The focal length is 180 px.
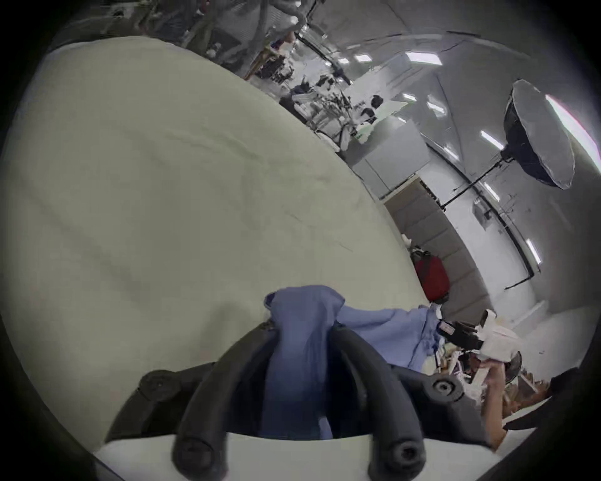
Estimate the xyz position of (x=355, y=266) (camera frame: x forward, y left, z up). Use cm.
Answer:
(28.5, -8.9, -4.3)

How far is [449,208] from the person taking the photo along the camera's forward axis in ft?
16.21

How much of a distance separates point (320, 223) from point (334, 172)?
15.00 inches

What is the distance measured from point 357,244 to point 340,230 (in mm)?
62

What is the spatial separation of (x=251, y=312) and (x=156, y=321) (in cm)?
6.5

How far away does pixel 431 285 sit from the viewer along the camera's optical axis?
0.76 metres

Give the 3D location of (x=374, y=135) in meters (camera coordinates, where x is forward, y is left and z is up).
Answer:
(2.982, -1.463, 2.120)

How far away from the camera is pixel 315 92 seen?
8.733 feet

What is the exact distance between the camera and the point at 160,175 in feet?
0.36

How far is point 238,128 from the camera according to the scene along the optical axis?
25.5cm

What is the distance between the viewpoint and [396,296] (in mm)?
388

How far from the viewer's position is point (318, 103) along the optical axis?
291.6cm

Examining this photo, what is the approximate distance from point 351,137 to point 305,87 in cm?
145.3

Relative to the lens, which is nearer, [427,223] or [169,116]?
[169,116]

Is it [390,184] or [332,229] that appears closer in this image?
[332,229]

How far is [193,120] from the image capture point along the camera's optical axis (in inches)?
6.97

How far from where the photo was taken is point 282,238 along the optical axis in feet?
0.61

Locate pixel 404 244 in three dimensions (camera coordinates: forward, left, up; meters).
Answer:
(1.010, -0.655, -0.019)

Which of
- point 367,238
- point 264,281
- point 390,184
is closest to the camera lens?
point 264,281

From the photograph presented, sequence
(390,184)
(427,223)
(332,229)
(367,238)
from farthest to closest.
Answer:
(390,184) → (427,223) → (367,238) → (332,229)

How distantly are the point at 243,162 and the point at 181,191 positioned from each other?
0.11 m

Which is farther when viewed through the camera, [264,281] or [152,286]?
[264,281]

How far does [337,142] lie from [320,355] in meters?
3.42
